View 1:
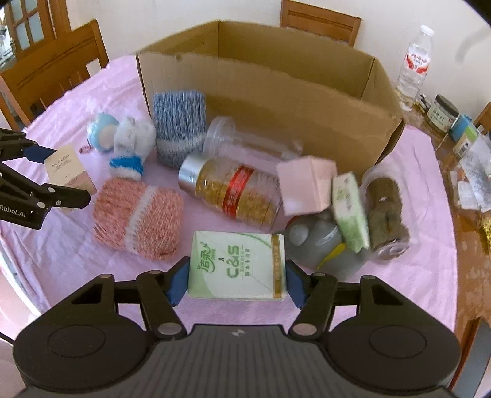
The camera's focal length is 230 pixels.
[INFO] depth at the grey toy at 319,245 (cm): 15.6
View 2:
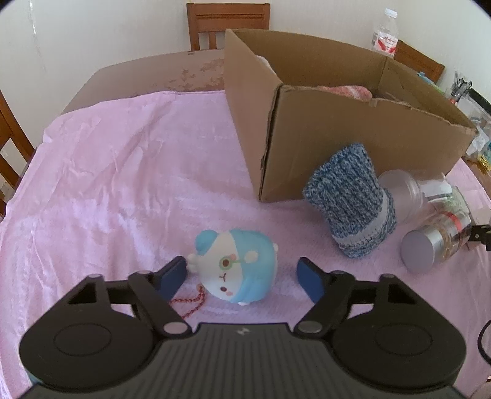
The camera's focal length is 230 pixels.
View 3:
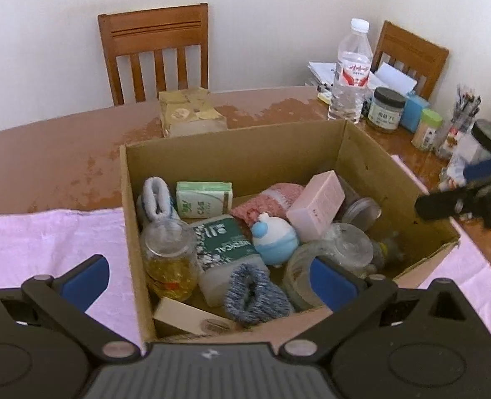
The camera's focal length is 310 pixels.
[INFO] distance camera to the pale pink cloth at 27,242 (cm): 30.6
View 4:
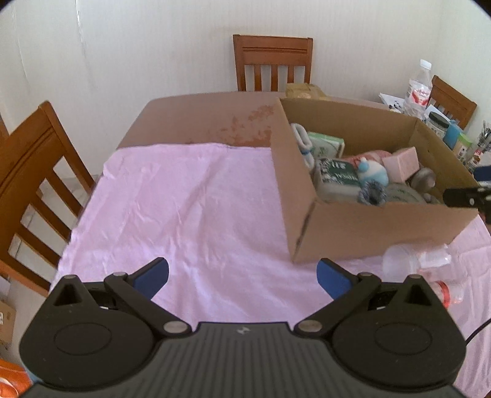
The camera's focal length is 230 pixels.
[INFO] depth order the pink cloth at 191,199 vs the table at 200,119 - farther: table
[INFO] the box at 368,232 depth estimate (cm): 19.2
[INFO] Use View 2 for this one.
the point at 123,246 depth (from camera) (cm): 15.7
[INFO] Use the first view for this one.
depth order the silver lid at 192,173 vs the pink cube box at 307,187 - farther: silver lid
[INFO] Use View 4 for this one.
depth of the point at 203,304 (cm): 21.3
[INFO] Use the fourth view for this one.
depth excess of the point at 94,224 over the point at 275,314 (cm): 6.7
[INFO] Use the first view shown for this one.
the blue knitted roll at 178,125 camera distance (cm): 19.6
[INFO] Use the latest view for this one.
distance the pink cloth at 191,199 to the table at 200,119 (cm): 25.1
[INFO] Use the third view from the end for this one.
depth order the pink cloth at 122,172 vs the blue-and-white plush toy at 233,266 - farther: pink cloth
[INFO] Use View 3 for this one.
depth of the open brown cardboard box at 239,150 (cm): 35.1
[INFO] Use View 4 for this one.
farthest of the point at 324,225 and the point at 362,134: point at 362,134
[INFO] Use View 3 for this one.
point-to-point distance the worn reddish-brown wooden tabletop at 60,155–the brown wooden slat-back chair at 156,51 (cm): 65.6
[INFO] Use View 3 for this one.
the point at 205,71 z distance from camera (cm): 105.1
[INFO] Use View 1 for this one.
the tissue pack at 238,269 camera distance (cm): 11.7
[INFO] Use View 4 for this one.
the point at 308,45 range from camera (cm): 85.6
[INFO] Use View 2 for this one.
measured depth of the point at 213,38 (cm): 81.6
